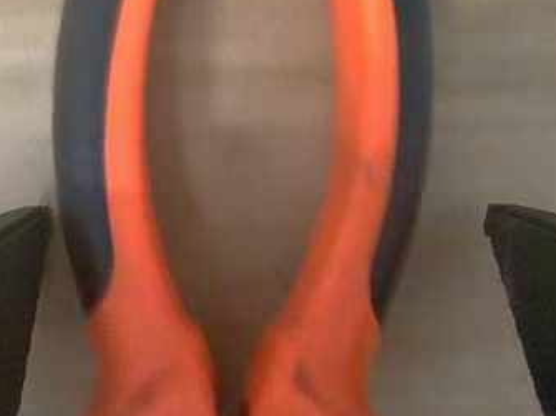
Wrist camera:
The range from the camera to the surface at (2, 90) is 99 millimetres.
The Euclidean distance from the surface at (419, 101) to the surface at (273, 146) measures 24 millimetres.
Measured from the camera, the surface at (226, 242) is 104 millimetres away.
